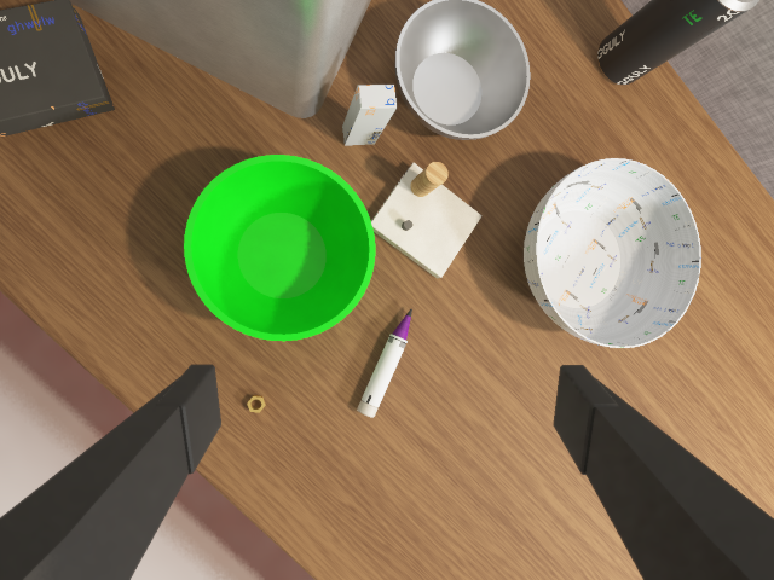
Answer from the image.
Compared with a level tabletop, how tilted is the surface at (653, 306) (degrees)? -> 65°
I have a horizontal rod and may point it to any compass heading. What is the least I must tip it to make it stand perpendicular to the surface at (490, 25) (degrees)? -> 20°
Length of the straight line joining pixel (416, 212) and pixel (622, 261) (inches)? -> 8.7 inches
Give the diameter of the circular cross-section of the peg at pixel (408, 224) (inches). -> 0.3 inches
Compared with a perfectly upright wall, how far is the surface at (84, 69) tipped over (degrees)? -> 90°
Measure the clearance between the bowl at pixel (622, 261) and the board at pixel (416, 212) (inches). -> 1.7 inches
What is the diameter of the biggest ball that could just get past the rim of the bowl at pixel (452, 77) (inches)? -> 4.5 inches
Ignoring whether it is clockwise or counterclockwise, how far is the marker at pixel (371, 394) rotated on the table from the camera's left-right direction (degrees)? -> 65°
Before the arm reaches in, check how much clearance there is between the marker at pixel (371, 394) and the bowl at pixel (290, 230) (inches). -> 2.3 inches
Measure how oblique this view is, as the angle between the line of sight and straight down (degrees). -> 13°
